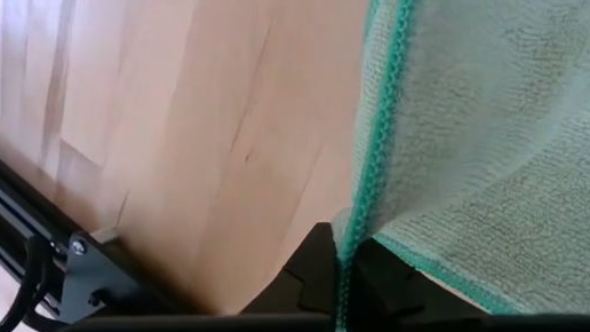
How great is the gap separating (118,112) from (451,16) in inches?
7.79

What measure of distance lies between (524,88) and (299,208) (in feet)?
0.357

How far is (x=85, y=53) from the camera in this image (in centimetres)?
24.1

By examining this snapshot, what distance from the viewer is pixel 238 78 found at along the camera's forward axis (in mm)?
189

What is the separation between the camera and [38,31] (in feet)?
0.851

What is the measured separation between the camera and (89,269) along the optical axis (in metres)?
0.245

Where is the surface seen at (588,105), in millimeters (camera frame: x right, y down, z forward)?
(99, -20, 123)

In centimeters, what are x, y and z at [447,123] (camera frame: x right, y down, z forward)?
(5.9, -1.6, 14.2)

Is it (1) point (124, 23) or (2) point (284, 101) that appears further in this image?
(1) point (124, 23)

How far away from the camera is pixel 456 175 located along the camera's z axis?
0.475 ft

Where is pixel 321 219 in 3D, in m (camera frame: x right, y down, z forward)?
(0.013, 0.026, 0.181)

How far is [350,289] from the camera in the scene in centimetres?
8.6

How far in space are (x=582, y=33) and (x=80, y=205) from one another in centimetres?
30.8

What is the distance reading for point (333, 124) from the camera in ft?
0.556

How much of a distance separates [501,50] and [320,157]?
0.276 feet

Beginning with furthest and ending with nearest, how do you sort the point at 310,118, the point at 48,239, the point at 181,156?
1. the point at 48,239
2. the point at 181,156
3. the point at 310,118

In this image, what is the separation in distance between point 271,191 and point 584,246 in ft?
0.436

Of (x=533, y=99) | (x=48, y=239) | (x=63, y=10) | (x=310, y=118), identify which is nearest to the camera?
(x=533, y=99)

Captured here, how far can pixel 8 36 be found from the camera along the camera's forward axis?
27.8 centimetres

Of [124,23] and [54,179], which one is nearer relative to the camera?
[124,23]

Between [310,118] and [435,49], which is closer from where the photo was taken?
[435,49]

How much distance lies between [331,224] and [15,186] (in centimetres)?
30.6

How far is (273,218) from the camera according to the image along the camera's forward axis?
0.195 meters
